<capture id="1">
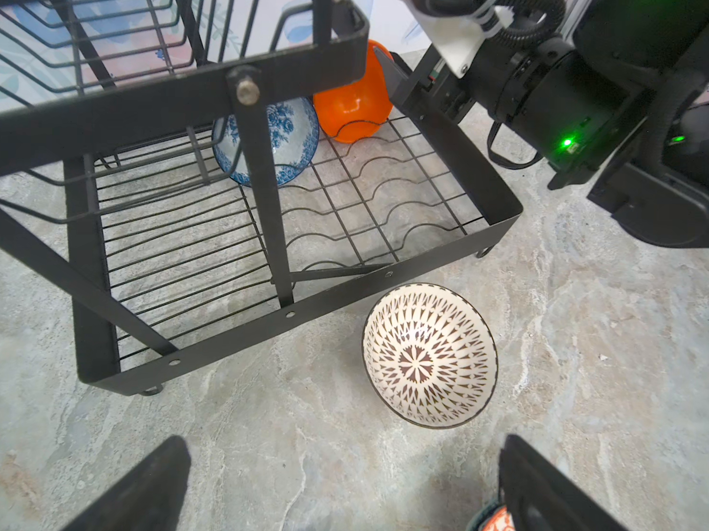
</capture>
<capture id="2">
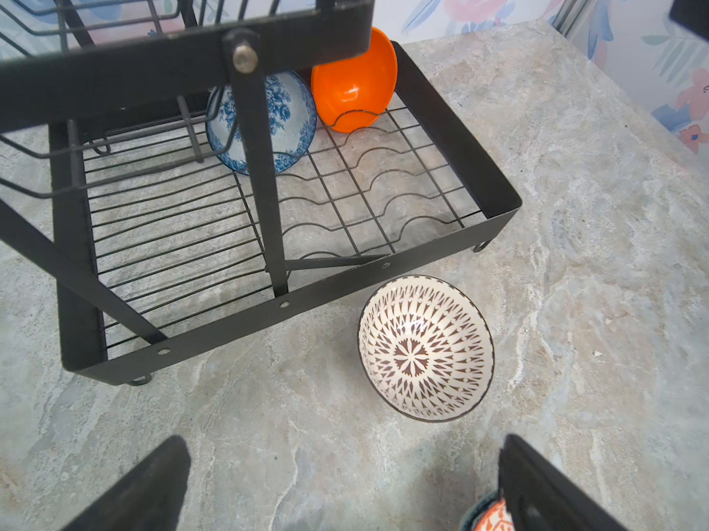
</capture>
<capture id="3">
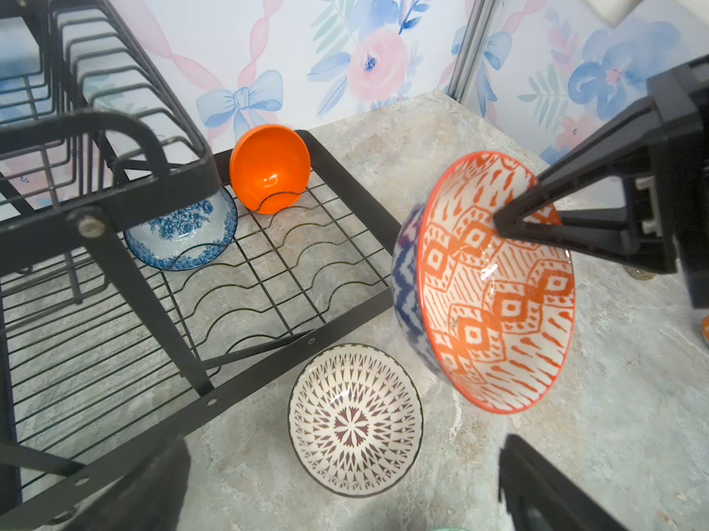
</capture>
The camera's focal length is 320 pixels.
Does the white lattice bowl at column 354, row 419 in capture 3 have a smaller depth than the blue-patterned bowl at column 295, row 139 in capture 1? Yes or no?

Yes.

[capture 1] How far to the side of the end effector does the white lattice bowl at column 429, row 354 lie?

Right 8.6 centimeters.

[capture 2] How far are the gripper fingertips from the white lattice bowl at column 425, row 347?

22.9 centimeters.

